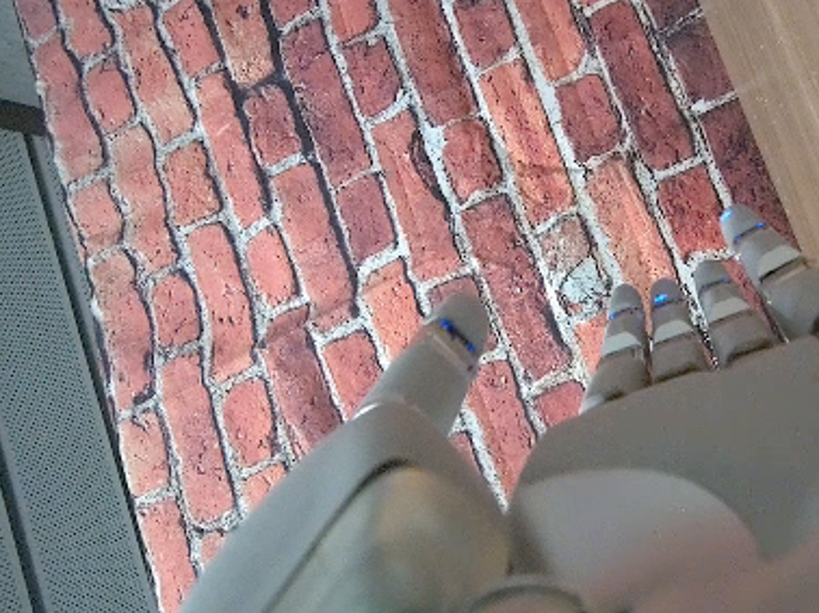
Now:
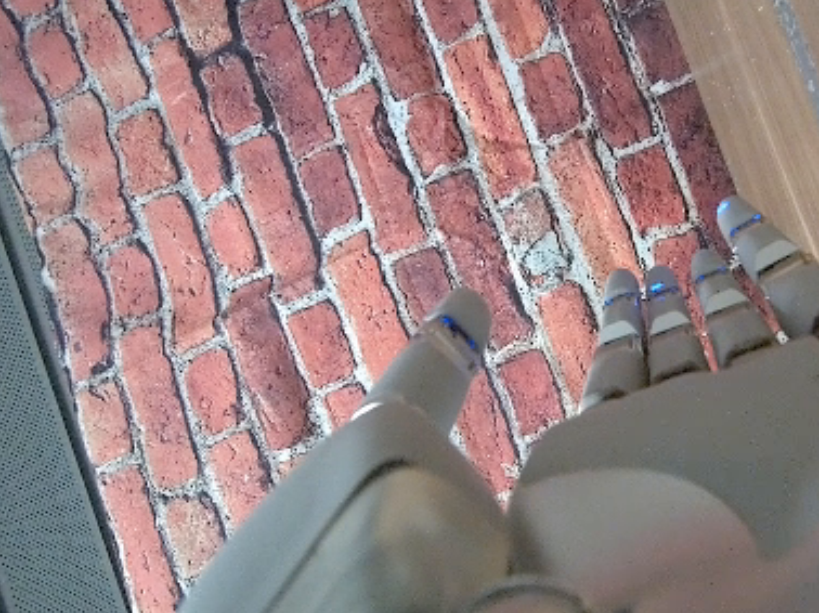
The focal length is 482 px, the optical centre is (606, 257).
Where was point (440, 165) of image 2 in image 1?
[476, 191]
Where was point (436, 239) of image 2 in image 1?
[472, 266]
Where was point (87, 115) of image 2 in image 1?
[137, 148]
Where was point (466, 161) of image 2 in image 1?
[502, 186]
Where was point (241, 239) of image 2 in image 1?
[279, 268]
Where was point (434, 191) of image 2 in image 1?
[470, 217]
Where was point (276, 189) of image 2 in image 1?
[314, 217]
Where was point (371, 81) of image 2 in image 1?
[408, 107]
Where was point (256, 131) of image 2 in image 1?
[296, 160]
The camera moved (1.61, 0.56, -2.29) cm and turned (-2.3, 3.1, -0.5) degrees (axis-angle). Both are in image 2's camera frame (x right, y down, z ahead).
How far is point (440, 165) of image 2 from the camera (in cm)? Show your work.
In image 1: (476, 191)
Lens distortion: small
Without the rotation = (476, 191) rotated by (2.3, -3.1, 0.5) degrees = (447, 169)
Disparity in x = 447 - 440 = 7 px, too small to triangulate
Depth by eye ≈ 55.2 cm
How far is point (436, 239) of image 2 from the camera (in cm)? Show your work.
In image 1: (472, 266)
Lens distortion: small
Without the rotation = (472, 266) rotated by (2.3, -3.1, 0.5) degrees = (443, 245)
Disparity in x = 443 - 436 = 7 px, too small to triangulate
Depth by eye ≈ 55.0 cm
